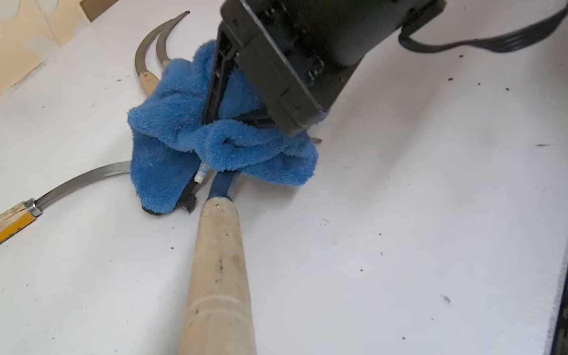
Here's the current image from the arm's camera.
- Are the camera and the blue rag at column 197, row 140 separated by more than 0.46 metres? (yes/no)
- No
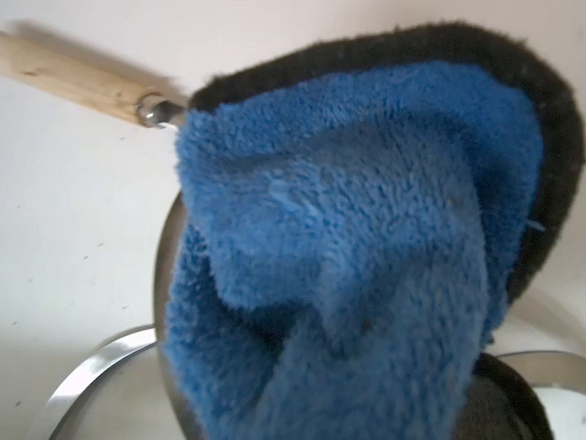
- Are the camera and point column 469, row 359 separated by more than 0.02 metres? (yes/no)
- Yes
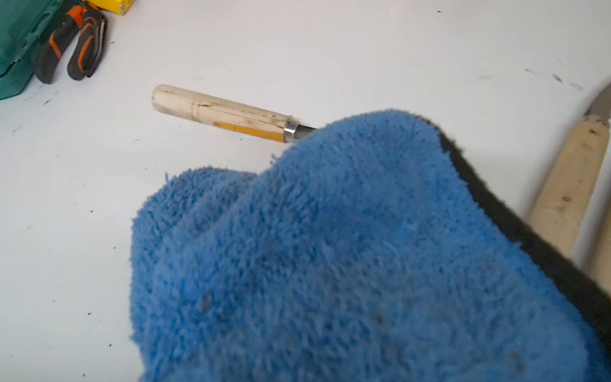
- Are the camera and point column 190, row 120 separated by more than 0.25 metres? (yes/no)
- Yes
